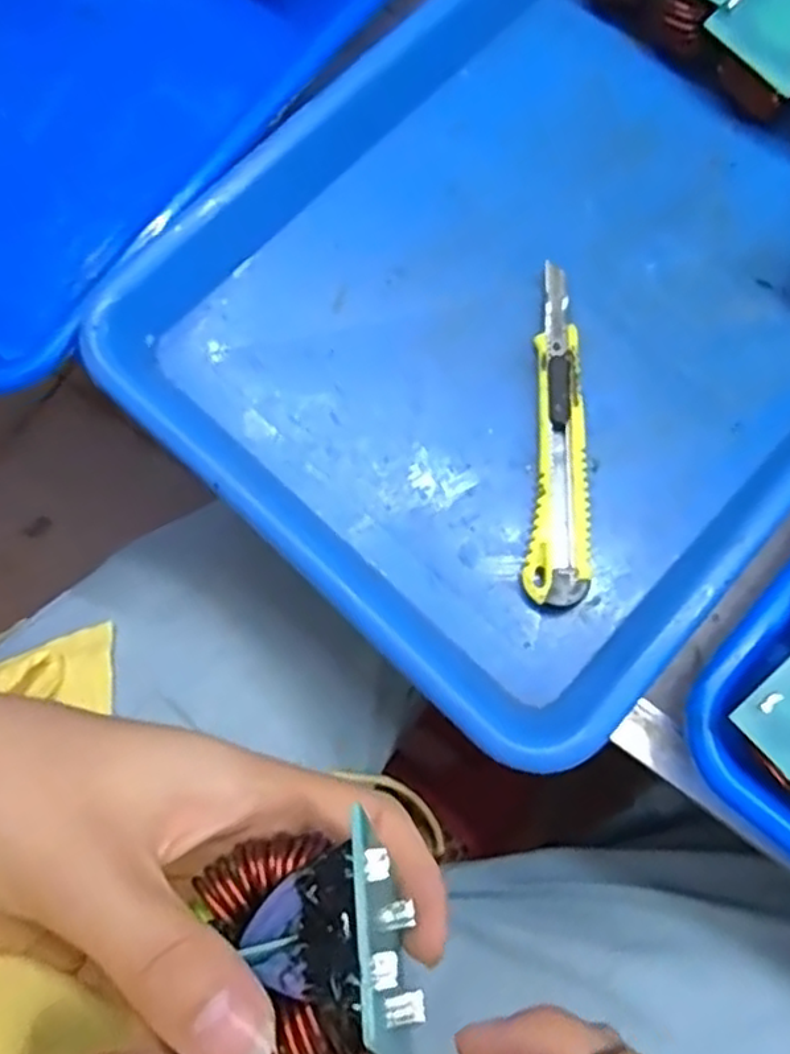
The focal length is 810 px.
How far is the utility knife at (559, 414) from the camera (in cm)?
31.9
